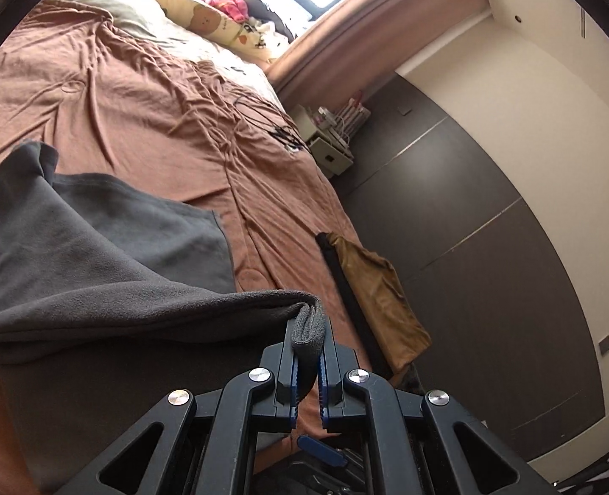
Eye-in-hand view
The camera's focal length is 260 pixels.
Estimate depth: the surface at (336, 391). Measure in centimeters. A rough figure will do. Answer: about 7 cm
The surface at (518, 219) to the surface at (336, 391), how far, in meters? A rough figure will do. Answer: about 1.53 m
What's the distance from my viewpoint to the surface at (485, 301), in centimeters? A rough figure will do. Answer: about 113 cm
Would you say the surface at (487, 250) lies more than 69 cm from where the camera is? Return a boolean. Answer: true
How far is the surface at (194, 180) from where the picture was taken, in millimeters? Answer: about 427 mm
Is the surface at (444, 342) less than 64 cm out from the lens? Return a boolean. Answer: false
